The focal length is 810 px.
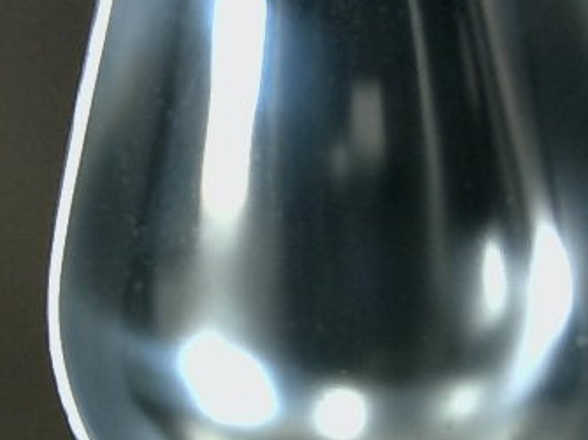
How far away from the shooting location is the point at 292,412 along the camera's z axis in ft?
0.490

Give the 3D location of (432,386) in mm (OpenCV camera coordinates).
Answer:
(26, 32, 153)

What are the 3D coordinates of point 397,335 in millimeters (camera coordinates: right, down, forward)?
(20, 22, 155)

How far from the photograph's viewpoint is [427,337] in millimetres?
155

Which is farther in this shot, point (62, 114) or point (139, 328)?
point (62, 114)

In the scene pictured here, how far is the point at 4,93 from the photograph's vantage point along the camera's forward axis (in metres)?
0.163

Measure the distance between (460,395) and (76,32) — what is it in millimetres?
103

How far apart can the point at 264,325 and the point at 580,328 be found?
0.059 meters

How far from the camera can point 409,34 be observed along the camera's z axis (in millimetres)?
160

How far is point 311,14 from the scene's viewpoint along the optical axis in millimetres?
161

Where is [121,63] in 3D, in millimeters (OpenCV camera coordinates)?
(-31, -28, 149)

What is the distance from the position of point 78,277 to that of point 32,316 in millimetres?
32

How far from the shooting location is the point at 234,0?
0.514 feet

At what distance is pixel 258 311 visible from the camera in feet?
0.503

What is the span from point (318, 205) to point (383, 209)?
0.013m

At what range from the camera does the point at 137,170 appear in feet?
0.486

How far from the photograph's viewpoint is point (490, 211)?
0.157 meters

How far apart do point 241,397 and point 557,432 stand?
57 mm

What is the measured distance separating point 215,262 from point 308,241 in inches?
0.74
